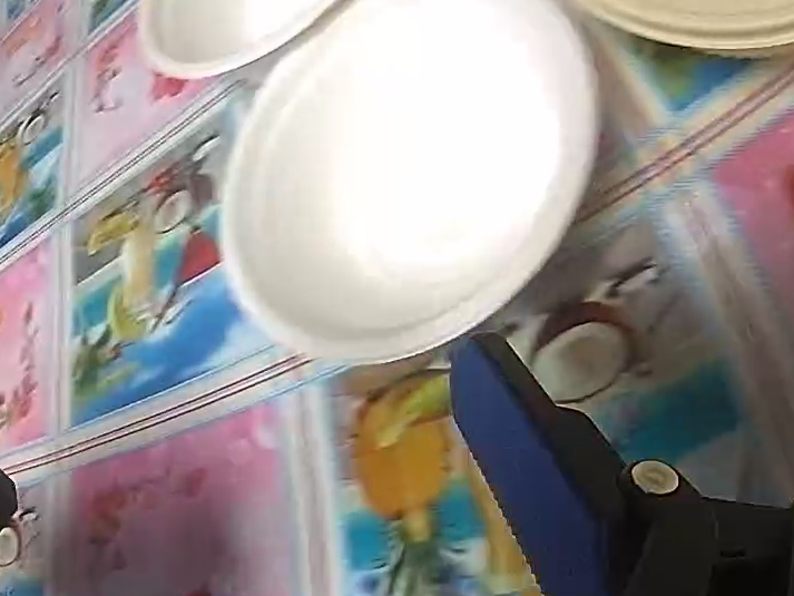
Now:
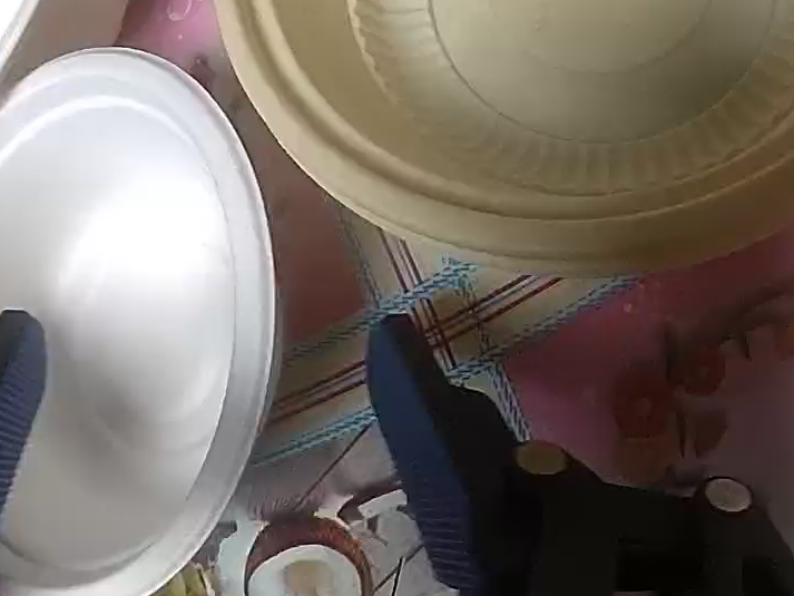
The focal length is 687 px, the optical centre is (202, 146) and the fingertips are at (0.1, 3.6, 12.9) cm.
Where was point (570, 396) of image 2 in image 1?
[757, 187]
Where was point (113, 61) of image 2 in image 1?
out of view
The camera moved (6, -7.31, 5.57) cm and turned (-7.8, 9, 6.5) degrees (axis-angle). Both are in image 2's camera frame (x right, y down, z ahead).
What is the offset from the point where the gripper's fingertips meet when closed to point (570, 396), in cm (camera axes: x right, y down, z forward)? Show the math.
Same point in image 1: (757, 187)
Lens distortion: too large to triangulate
Depth: about 11.0 cm
Right of the camera: about 7.0 cm
Down from the camera: about 4.7 cm
Offset = (right, down, depth) - fingertips = (7.0, 4.7, 11.0) - (0.1, 3.6, 12.9) = (6.9, 1.1, -1.9) cm
Between the fingers? no
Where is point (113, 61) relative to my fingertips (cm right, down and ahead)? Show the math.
Same point in image 1: out of view, so can't triangulate
Depth: about 15.4 cm
Right of the camera = (x - centre x) * depth / focal length = (113 - 202) * 15.4 / 687 = -2.0 cm
Down from the camera = (y - centre y) * depth / focal length = (61 - 146) * 15.4 / 687 = -1.9 cm
Offset = (right, down, depth) - fingertips = (-2.0, -1.9, 15.4) - (0.1, 3.6, 12.9) = (-2.1, -5.5, 2.5) cm
Between the fingers? no
